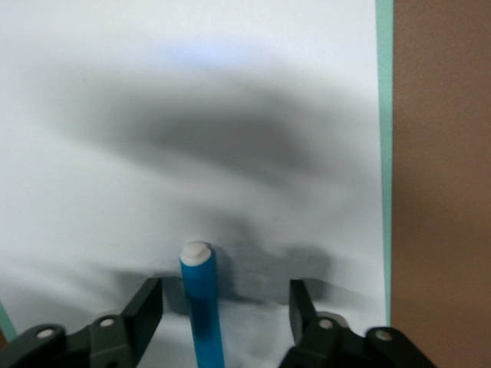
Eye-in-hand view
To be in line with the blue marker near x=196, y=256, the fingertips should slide 14 mm to the left.
